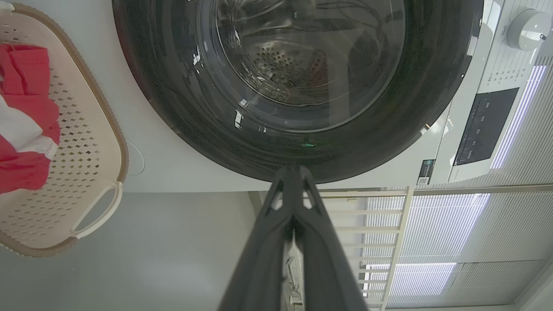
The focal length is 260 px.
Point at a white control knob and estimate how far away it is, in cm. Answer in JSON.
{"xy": [530, 25], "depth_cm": 33.5}
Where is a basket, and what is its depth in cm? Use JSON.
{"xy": [28, 222], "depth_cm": 32.9}
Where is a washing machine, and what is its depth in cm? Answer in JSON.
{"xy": [328, 56], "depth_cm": 39.8}
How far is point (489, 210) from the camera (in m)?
1.57
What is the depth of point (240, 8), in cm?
38.3
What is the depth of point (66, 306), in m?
0.43
